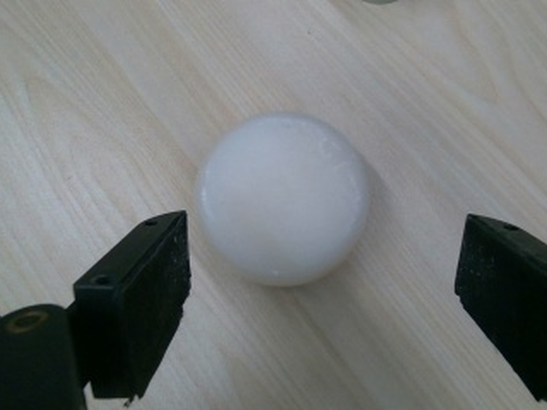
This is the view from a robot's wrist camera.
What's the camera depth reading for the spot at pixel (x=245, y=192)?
13.1 cm
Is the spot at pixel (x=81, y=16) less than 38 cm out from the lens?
Yep
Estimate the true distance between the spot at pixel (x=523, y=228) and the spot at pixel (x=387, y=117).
8.0 cm
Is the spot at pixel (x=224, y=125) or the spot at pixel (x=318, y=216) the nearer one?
The spot at pixel (x=318, y=216)
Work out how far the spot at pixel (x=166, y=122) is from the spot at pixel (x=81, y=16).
6.8 cm
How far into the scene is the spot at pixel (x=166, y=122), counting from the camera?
17.1 cm
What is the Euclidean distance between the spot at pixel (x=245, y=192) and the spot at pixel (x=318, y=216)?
2.7 cm
